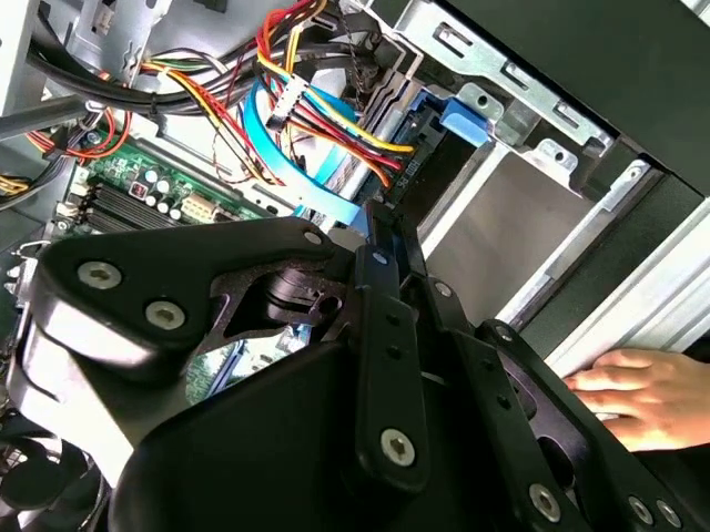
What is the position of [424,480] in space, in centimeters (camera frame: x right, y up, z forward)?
(1.0, -3.1, 6.2)

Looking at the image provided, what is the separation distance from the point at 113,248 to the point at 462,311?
8.7 centimetres

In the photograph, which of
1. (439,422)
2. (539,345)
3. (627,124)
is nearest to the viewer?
(439,422)

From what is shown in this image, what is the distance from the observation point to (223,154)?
0.30 metres

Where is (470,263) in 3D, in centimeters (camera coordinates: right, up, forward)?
(7.2, 0.0, 27.0)

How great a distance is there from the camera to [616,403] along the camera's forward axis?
14.69 inches

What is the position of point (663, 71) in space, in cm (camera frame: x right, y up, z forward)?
(9.5, 5.9, 13.2)

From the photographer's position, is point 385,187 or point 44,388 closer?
point 44,388

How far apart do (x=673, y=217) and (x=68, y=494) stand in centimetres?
39.7

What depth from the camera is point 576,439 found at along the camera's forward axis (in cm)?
9.4

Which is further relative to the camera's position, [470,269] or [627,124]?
[470,269]

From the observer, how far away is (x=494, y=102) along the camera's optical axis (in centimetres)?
14.9

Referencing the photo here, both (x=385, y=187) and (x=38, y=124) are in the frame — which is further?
(x=38, y=124)

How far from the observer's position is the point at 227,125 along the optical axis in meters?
0.23

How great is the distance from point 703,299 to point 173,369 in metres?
0.45

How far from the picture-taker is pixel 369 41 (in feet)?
0.81

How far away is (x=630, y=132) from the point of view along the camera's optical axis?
0.14 m

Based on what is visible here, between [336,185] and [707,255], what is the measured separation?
1.091ft

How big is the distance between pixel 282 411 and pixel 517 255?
183 mm

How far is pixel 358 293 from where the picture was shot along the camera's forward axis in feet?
0.33

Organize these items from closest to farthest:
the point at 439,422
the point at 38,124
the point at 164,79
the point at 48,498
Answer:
the point at 439,422 → the point at 38,124 → the point at 164,79 → the point at 48,498

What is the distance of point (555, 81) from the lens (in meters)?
0.13

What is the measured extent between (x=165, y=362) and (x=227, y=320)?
3.1 cm
